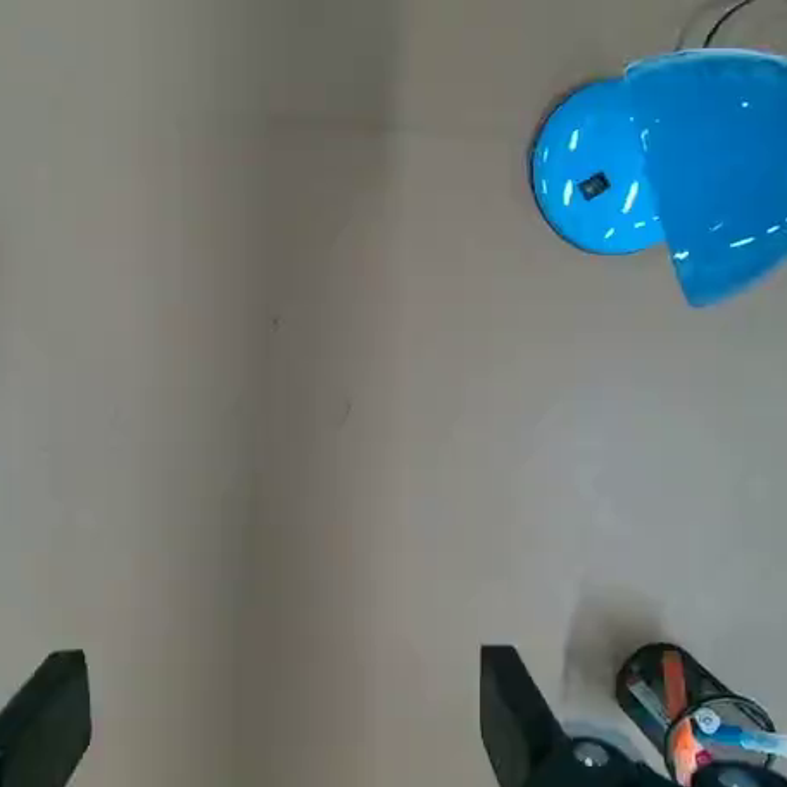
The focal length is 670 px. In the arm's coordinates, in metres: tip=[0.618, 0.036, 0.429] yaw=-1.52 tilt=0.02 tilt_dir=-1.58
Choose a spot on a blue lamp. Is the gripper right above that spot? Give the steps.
Blue lamp: pixel (717, 154)
Where the gripper would land: (306, 423)
Error right in the picture ≈ 0.156 m
Error up in the picture ≈ 0.138 m
Picture right, in the arm's axes = (cos(yaw), sin(yaw)) = (cos(-1.52), sin(-1.52)) = (0.051, -0.999)
Picture up, in the arm's axes = (-sin(yaw), cos(yaw)) = (0.999, 0.051)
Move = error right × picture right + error up × picture up = 0.156 × (0.051, -0.999) + 0.138 × (0.999, 0.051) = (0.146, -0.149) m
Target = tip + move = (0.618, 0.036) + (0.146, -0.149) = (0.764, -0.113) m
Length of the move = √(0.146² + (-0.149)²) = 0.209 m
Lined up (within 0.02 m)? 0.209 ≥ 0.02, so no
